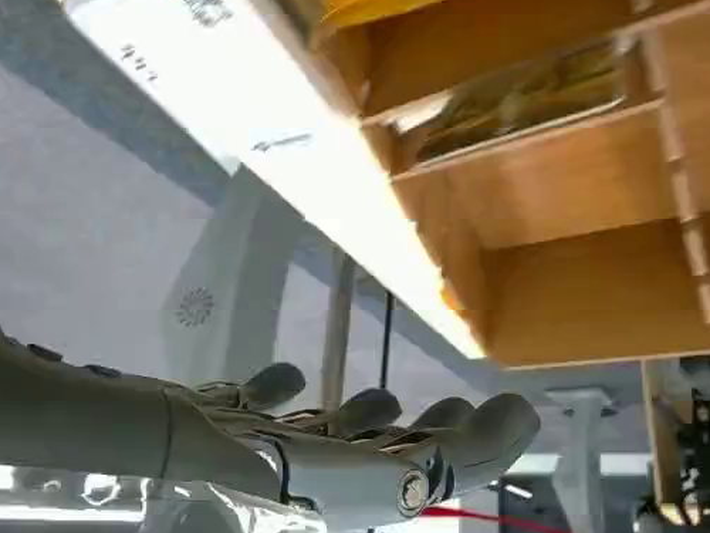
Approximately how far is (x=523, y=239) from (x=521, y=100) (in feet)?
0.464

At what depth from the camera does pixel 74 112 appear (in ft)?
5.281

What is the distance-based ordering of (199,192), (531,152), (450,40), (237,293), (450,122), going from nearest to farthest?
(450,122), (450,40), (531,152), (237,293), (199,192)

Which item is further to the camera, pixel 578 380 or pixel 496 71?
pixel 578 380

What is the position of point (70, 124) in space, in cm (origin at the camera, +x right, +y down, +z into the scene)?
(-77.5, -38.7, 166.3)

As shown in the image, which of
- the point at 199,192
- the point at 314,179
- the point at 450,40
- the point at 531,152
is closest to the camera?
the point at 450,40

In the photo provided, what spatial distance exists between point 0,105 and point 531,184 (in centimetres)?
172.5

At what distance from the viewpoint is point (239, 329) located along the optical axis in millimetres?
1341

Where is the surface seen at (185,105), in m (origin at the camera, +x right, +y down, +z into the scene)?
(-0.083, -0.078, 0.299)

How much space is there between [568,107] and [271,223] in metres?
1.371

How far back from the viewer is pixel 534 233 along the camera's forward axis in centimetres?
29.3

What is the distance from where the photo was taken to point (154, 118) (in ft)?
5.274

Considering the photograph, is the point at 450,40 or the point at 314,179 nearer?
the point at 450,40

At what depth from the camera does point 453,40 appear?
0.699ft

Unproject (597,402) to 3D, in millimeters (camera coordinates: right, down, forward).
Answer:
(1455, 821, 3686)

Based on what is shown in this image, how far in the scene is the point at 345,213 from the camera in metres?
0.450

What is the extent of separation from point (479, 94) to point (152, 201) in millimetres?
1944

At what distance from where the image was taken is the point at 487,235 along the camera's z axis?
0.302 meters

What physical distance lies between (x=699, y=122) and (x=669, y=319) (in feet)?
0.255

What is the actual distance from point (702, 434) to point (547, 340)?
189.3cm

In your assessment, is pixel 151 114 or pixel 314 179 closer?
pixel 314 179

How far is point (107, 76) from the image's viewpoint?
4.828 ft

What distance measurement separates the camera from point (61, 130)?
1.684 metres
